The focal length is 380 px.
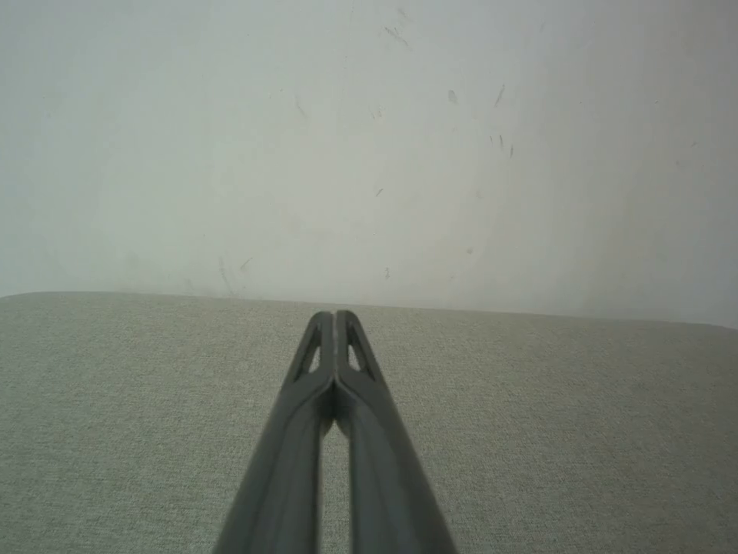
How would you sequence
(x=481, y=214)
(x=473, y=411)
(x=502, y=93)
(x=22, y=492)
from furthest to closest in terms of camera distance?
(x=481, y=214) → (x=502, y=93) → (x=473, y=411) → (x=22, y=492)

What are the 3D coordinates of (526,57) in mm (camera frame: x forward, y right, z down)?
(495, 205, -287)

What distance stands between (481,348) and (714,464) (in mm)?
196

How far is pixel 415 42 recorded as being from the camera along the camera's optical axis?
0.48 m

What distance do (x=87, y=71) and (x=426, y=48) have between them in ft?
1.47

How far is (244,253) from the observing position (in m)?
0.60

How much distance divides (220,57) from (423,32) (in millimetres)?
263

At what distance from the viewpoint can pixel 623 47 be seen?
1.634 ft

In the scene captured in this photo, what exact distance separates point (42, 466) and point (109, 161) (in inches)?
17.47

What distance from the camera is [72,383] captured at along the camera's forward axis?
30.4cm

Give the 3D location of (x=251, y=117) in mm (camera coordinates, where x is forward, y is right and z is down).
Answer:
(507, -160, -218)

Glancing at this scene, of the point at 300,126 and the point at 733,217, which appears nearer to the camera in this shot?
the point at 300,126

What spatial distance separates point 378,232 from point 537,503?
1.359 feet

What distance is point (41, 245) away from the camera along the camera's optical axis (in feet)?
1.88

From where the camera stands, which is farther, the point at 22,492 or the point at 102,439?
the point at 102,439

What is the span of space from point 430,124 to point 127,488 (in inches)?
20.05

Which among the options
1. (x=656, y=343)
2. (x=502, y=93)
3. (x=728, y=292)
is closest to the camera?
(x=656, y=343)

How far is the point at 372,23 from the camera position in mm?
467

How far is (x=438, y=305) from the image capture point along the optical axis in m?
0.65

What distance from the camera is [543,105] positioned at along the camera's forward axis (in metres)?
0.52

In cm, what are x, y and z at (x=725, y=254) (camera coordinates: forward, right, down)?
(64.1, 59.0, -3.8)

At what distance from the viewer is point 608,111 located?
1.747 ft

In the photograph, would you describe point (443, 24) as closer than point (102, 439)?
No
